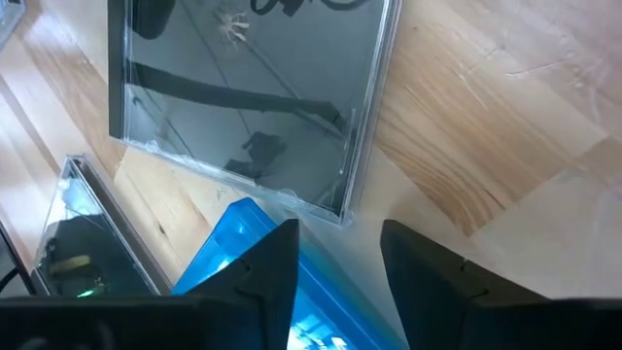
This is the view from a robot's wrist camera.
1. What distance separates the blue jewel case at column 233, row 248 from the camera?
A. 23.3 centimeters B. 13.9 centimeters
B.
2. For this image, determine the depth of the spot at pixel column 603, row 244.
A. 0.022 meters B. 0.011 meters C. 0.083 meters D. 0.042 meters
C.
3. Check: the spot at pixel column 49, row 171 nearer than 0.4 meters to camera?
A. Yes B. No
A.
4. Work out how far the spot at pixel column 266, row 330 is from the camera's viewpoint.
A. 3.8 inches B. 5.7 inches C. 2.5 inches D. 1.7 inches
C.
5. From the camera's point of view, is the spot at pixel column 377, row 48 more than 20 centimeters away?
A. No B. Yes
A.
